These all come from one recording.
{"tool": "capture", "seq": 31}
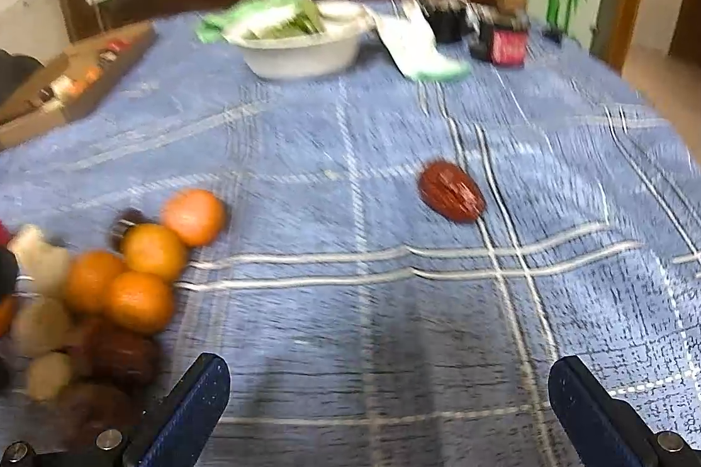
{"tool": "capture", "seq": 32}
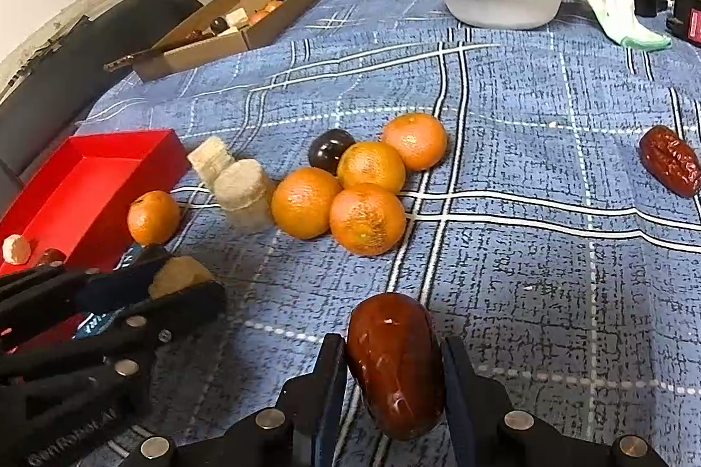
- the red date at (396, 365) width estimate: 0.026m.
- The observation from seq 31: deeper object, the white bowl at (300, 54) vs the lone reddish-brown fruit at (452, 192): The white bowl.
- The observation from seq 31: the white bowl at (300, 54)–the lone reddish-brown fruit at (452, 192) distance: 0.207m.
